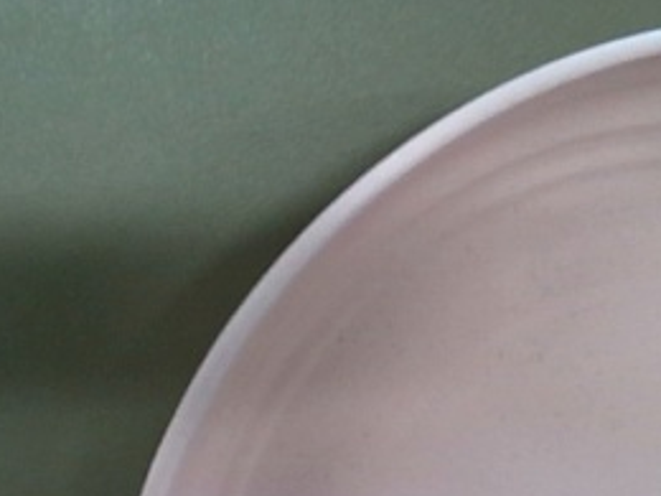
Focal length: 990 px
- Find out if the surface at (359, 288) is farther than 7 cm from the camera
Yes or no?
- Yes.
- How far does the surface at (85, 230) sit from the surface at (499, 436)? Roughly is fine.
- About 7 cm, straight-line.
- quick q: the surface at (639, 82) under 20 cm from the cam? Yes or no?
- Yes.
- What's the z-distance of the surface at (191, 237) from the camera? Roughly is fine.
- Roughly 15 cm from the viewpoint.
